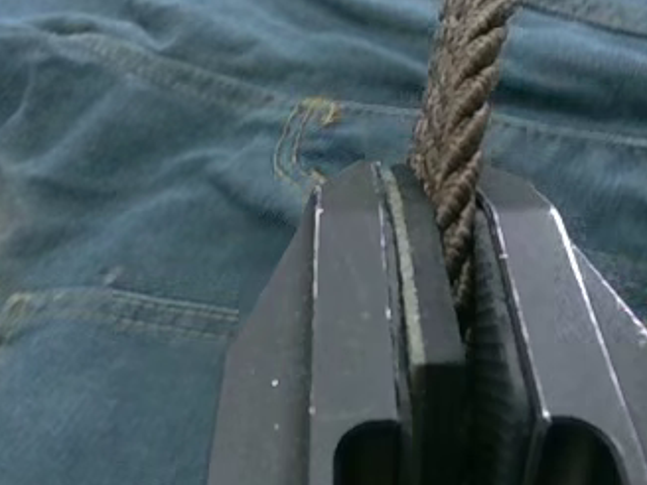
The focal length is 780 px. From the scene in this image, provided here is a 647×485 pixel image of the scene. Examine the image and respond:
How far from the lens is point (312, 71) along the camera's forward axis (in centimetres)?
27.5

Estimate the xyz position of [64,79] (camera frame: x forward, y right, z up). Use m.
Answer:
(0.308, -0.104, 0.065)

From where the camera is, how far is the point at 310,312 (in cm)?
6.6

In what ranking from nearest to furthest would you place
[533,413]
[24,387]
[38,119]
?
[533,413]
[24,387]
[38,119]

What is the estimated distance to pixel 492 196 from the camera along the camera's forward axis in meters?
0.077

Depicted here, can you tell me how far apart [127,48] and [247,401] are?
0.274 m

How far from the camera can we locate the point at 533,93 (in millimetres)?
236

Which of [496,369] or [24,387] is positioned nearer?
[496,369]

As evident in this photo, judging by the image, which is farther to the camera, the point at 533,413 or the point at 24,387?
the point at 24,387

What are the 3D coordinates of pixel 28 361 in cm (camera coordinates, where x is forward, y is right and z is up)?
(24.1, -9.0, -3.6)

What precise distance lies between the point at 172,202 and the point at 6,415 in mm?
83

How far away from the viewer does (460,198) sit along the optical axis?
0.247ft

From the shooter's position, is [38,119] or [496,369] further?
[38,119]

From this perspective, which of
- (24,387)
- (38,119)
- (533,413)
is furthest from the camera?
(38,119)

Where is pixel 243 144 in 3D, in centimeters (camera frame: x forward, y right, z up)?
(26.6, -2.8, 3.4)

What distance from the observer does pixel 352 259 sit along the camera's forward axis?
70 millimetres

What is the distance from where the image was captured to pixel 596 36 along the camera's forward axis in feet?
0.805

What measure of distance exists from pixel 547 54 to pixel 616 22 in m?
0.026

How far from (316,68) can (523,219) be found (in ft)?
0.699

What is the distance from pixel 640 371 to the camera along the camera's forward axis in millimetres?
62

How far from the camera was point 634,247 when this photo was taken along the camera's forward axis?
0.195 m
